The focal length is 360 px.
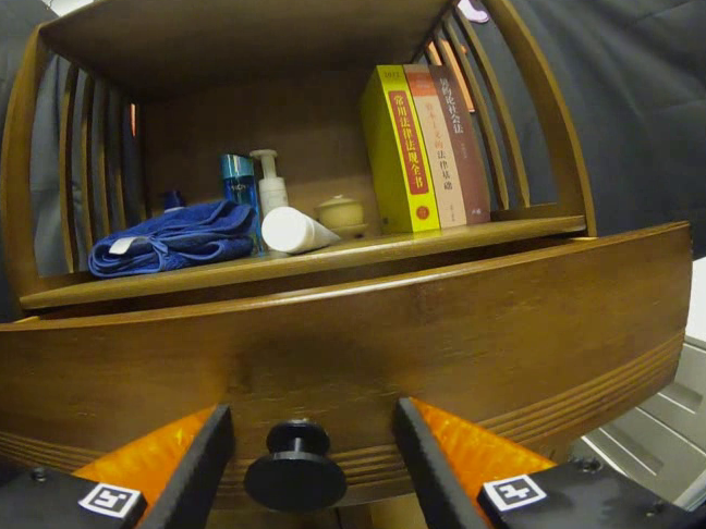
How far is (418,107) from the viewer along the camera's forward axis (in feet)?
1.485

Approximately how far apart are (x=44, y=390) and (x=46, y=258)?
878mm

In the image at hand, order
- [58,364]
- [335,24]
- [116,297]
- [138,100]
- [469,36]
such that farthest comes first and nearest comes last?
1. [138,100]
2. [335,24]
3. [469,36]
4. [116,297]
5. [58,364]

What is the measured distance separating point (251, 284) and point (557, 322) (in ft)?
0.702

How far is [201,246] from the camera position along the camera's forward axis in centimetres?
35.9

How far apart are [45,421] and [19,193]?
276 millimetres

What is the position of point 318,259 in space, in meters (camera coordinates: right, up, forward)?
(-0.025, 0.004, 0.261)

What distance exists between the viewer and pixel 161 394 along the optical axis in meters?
0.140

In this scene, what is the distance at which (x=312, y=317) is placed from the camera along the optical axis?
147mm

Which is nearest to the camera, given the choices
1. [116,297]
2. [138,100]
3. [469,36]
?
[116,297]

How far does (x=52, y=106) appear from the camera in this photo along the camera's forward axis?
29.61 inches

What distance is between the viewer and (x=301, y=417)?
15.0 centimetres

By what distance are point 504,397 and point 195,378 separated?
15.6 centimetres

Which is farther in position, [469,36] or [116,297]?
[469,36]

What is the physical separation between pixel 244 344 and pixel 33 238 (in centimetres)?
31.9

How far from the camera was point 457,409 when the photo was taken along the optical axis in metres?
0.162

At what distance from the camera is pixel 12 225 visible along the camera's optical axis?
0.231 metres

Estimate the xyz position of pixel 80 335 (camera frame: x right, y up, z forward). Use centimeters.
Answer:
(-13.1, -4.0, 13.3)

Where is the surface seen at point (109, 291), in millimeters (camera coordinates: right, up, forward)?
(-201, -25, 246)

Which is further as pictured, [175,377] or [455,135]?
[455,135]

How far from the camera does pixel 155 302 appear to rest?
262 mm

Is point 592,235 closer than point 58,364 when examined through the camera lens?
No

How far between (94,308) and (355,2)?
0.551 m
